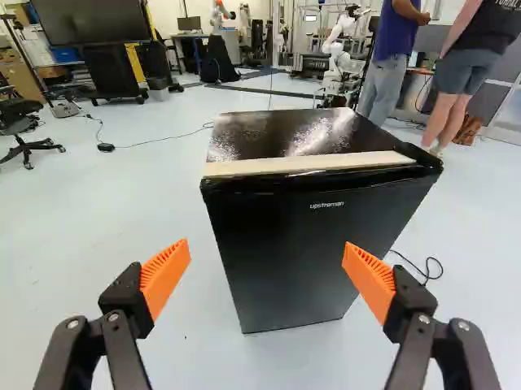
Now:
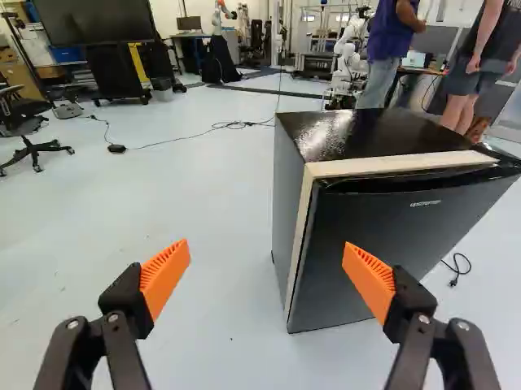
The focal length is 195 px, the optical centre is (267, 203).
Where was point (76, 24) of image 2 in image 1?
[75, 25]
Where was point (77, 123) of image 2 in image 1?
[73, 122]
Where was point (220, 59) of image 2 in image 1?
[218, 59]
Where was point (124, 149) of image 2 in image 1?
[112, 147]
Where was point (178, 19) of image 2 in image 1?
[179, 20]
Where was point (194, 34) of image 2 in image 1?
[194, 34]
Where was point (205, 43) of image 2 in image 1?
[205, 43]
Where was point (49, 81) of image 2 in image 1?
[49, 81]
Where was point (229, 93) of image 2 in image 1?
[226, 92]
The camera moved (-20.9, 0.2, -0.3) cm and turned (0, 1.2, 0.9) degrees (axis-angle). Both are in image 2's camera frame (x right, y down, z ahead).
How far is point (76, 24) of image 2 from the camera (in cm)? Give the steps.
Same point in image 1: (75, 25)
Lens distortion: too large to triangulate
Depth ≈ 261.5 cm
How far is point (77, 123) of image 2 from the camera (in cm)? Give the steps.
Same point in image 1: (73, 122)
Lens distortion: small
With the camera's turn undone = (73, 122) rotated by (0, -1.2, -0.9) degrees = (63, 123)
Parallax in x = 63 − 77 = -14 px
Pixels from centre = 63 − 267 = -204 px
Depth = (focal length × move right − pixels from centre × move ahead) / parallax = (195 × (-20.9) − (-204) × (-0.3)) / (-14) = (-4075.5 − 61.2) / (-14) = -4136.7 / (-14) = 295.5 cm
